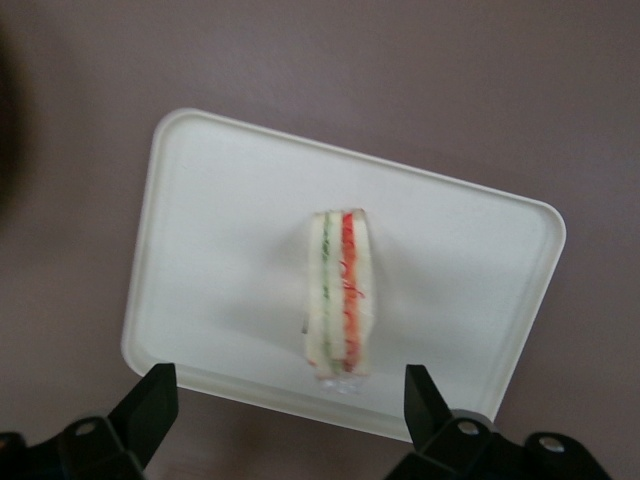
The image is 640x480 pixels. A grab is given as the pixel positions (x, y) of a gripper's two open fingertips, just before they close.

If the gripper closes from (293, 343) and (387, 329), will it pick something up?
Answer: Yes

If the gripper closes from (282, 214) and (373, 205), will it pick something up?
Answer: No

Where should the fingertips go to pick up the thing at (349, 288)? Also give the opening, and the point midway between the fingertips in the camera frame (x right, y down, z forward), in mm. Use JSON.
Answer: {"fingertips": [[298, 293], [382, 292]], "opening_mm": 77, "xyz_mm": [16, 44, 353]}

